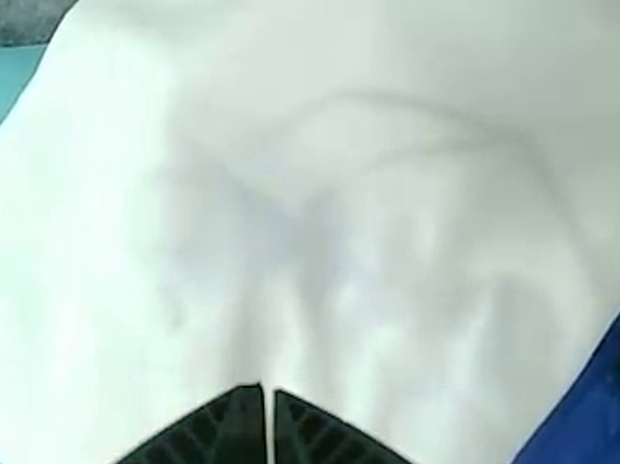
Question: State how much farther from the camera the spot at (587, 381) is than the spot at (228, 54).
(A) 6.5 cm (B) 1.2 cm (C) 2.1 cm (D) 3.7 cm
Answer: (D) 3.7 cm

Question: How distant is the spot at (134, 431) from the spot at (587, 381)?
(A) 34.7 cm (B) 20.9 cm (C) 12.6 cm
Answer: (C) 12.6 cm

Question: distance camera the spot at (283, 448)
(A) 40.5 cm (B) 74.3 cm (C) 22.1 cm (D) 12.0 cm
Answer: (D) 12.0 cm

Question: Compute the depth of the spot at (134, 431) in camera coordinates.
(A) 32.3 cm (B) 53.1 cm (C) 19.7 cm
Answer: (C) 19.7 cm

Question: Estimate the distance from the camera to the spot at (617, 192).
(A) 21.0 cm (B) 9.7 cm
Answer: (A) 21.0 cm

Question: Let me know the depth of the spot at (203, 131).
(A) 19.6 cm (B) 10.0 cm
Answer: (A) 19.6 cm

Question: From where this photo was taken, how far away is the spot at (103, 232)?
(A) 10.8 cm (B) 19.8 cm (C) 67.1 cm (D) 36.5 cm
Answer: (B) 19.8 cm

